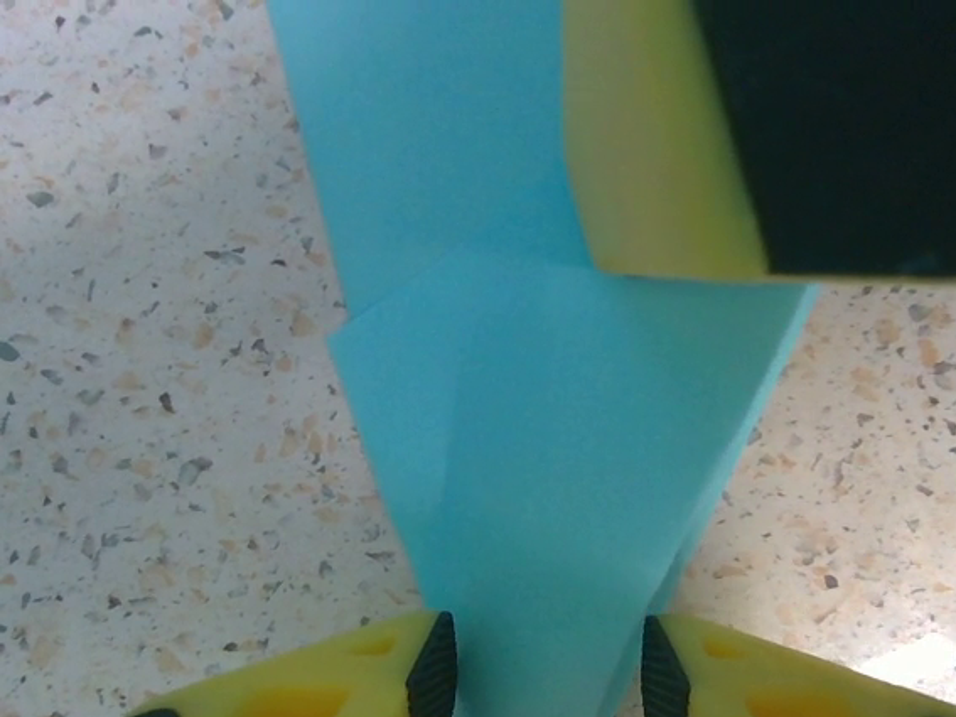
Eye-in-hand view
### how far r the fingers from the blue paper seen at (557, 412)
1.4 inches.

